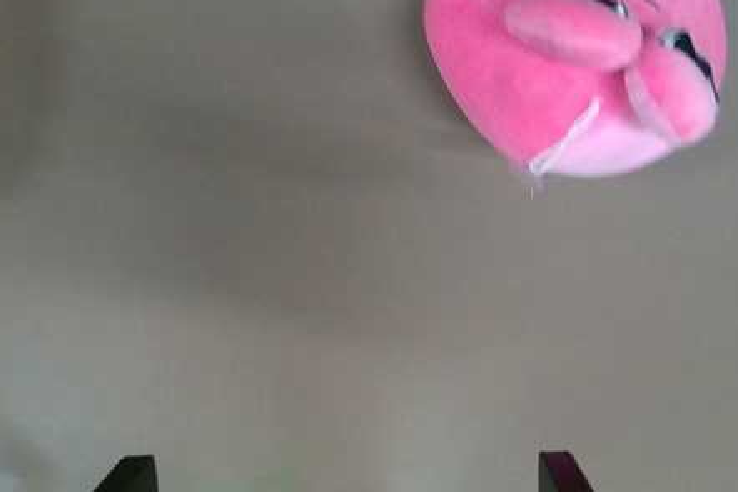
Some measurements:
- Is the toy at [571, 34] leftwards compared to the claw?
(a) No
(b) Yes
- a
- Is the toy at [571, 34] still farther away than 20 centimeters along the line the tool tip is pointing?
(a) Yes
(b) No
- b
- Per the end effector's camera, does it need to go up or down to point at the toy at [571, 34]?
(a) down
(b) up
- b
